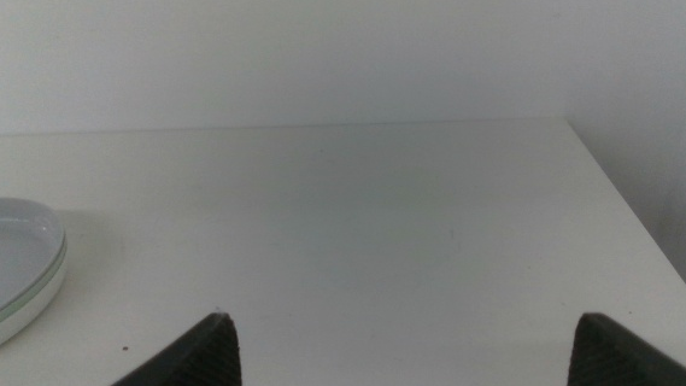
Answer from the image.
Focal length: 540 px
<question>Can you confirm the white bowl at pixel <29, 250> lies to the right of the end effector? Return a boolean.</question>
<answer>False</answer>
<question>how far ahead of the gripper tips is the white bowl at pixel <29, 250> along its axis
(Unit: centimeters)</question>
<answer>Approximately 29 cm.</answer>
